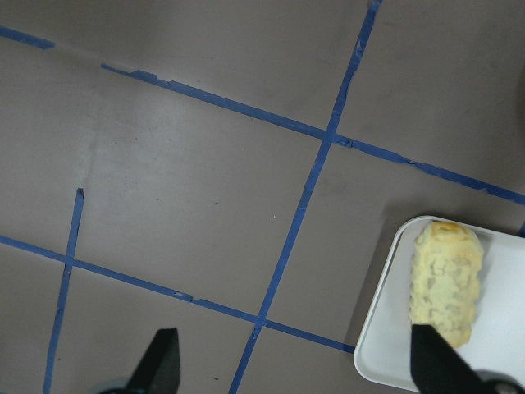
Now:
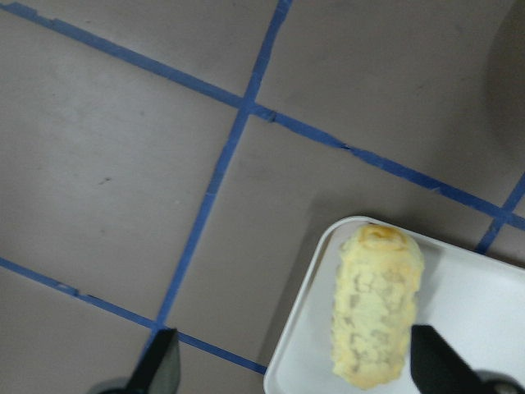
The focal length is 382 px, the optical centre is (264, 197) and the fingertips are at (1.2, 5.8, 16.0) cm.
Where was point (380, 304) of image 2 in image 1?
[451, 283]
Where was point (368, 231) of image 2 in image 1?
[437, 227]
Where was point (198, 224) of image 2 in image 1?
[292, 233]
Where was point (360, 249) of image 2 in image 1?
[433, 242]
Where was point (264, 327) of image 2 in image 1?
[350, 313]
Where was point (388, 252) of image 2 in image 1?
[455, 242]
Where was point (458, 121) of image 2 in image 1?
[498, 135]
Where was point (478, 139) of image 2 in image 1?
[514, 148]
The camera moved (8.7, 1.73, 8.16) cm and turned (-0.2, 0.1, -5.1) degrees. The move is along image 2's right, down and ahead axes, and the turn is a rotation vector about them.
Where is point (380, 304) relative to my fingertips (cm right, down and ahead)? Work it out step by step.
In image 1: (451, 283)
Lens distortion: small
Corrected for the turn = (451, 283) rotated by (0.2, -0.1, 5.1) degrees = (442, 298)
Parallax in x = 442 - 380 = 62 px
Pixels from centre = 442 - 264 = 178 px
Depth = (focal length * move right - pixels from centre * move ahead) / parallax = (382 * 8.7 - 178 * 8.16) / 62 = (3323.4 - 1452.48) / 62 = 1870.92 / 62 = 30.2 cm
Right of the camera = (x - centre x) * depth / focal length = (380 - 264) * 30.2 / 382 = 9.2 cm
Down from the camera = (y - centre y) * depth / focal length = (304 - 197) * 30.2 / 382 = 8.5 cm
Offset = (right, down, depth) - fingertips = (9.2, 8.5, 30.2) - (1.2, 5.8, 16.0) = (8.0, 2.7, 14.2) cm
If I closed now, would that point be between the fingertips? no
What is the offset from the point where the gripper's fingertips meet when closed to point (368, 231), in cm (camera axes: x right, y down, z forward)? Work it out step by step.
In image 1: (437, 227)
Lens distortion: small
Corrected for the turn = (437, 227) rotated by (0.2, -0.1, 5.1) degrees = (433, 241)
Parallax in x = 433 - 368 = 65 px
Pixels from centre = 433 - 264 = 169 px
Depth = (focal length * move right - pixels from centre * move ahead) / parallax = (382 * 8.7 - 169 * 8.16) / 65 = (3323.4 - 1379.04) / 65 = 1944.36 / 65 = 29.9 cm
Right of the camera = (x - centre x) * depth / focal length = (368 - 264) * 29.9 / 382 = 8.1 cm
Down from the camera = (y - centre y) * depth / focal length = (231 - 197) * 29.9 / 382 = 2.7 cm
Offset = (right, down, depth) - fingertips = (8.1, 2.7, 29.9) - (1.2, 5.8, 16.0) = (6.9, -3.1, 13.9) cm
If I closed now, would that point be between the fingertips? no
